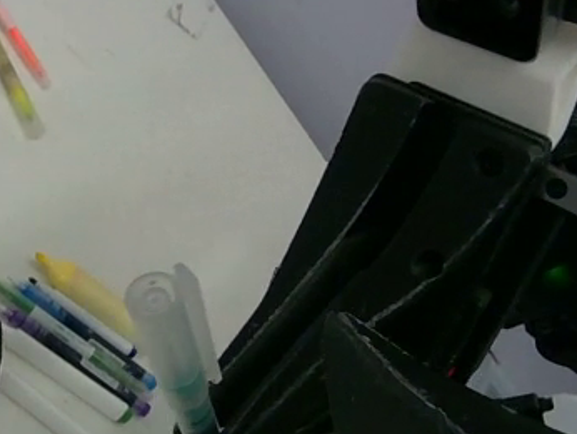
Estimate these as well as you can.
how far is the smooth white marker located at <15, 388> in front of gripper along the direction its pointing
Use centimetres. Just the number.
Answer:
9.5
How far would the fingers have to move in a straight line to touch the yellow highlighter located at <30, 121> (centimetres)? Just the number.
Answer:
37.2
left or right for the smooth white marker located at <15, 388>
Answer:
left
